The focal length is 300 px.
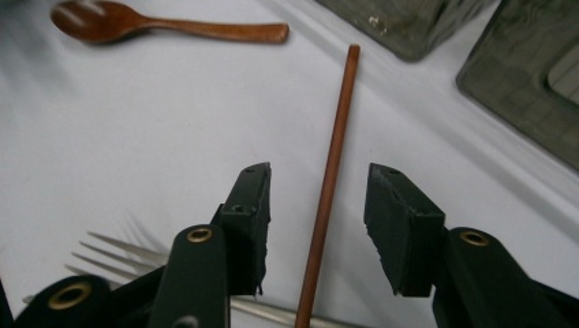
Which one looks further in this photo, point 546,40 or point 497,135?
point 497,135

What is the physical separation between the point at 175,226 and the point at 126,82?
0.118m

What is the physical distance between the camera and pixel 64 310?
50 millimetres

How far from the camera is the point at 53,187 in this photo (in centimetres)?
18.2

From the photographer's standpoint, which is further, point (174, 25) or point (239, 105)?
point (174, 25)

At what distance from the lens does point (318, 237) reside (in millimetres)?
148

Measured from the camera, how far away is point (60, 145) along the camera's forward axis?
7.68 inches

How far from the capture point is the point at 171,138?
186 millimetres

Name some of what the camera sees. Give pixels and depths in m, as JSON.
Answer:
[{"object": "slim round wooden chopstick", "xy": [328, 198], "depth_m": 0.156}]

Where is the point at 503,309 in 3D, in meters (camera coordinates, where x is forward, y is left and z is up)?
(0.047, -0.034, -0.023)

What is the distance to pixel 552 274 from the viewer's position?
0.131 m

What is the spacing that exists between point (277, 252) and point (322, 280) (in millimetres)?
26

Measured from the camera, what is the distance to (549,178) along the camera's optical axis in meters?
0.148

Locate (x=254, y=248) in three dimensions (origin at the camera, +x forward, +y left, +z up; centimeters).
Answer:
(7.2, 0.8, -2.0)

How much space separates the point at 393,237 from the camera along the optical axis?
7.8cm

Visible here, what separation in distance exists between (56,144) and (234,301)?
0.527 ft

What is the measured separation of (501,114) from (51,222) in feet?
0.857

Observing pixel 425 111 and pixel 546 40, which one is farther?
pixel 425 111
